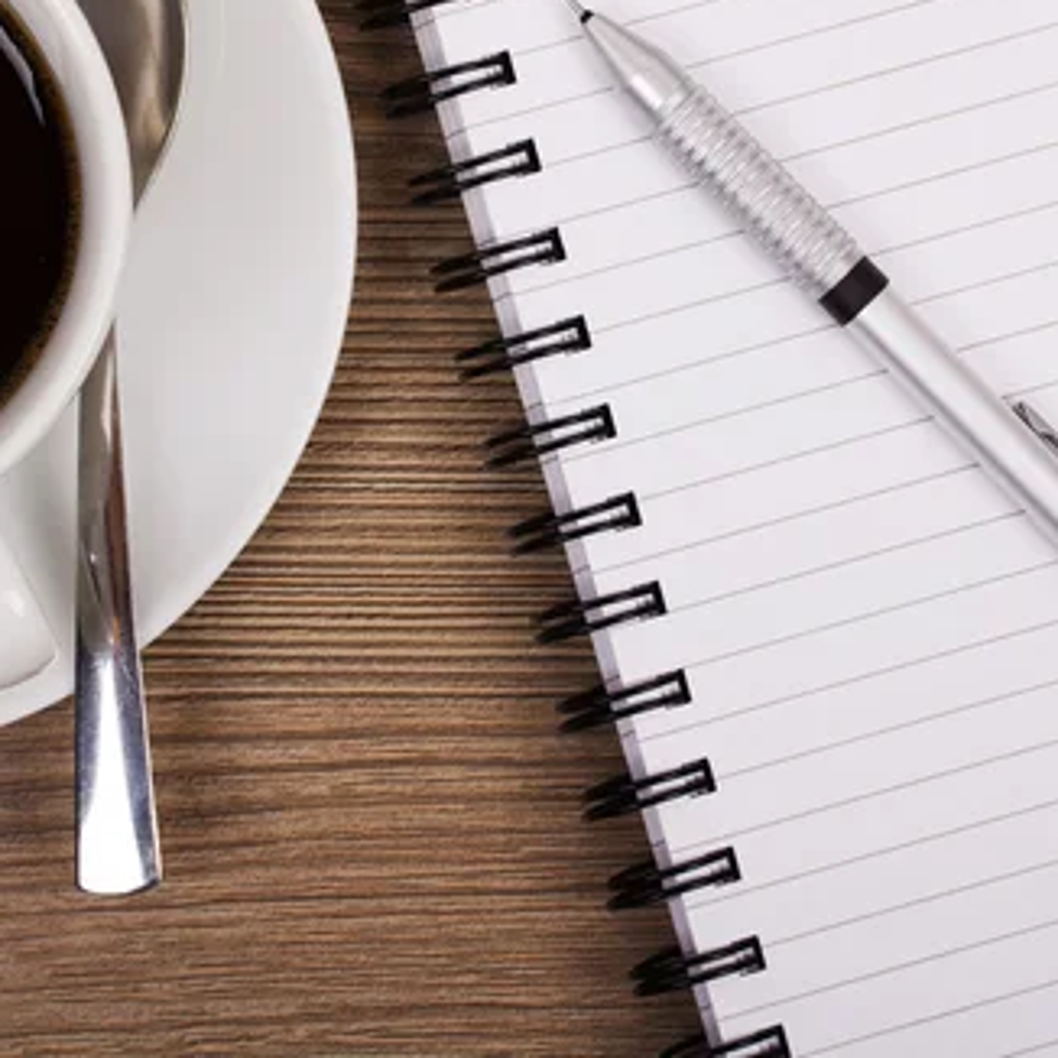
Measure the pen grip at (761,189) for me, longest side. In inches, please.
1.3 inches
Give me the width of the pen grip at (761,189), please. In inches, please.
0.3 inches
